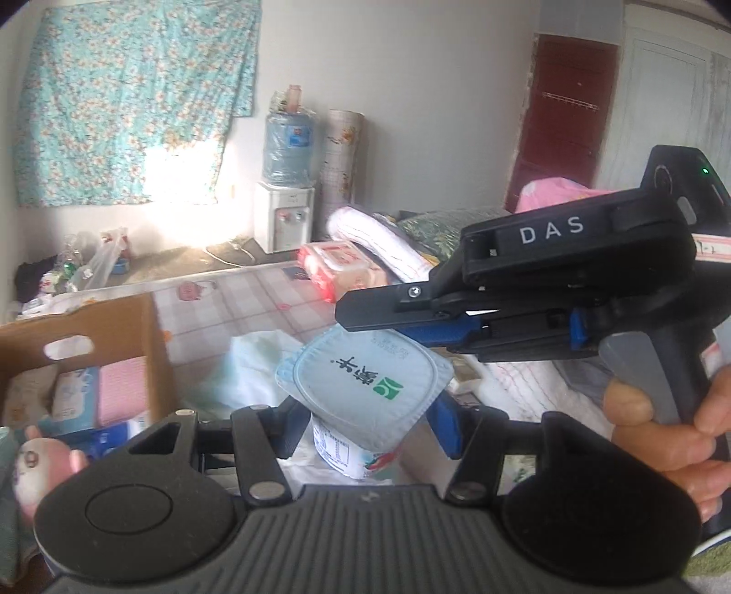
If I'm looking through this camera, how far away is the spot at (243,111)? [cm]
It's 151.4 cm away.
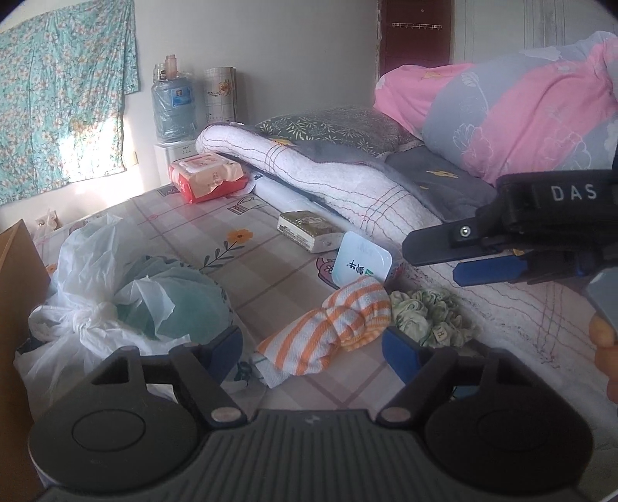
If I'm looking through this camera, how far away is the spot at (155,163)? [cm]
It's 164.2 cm away.
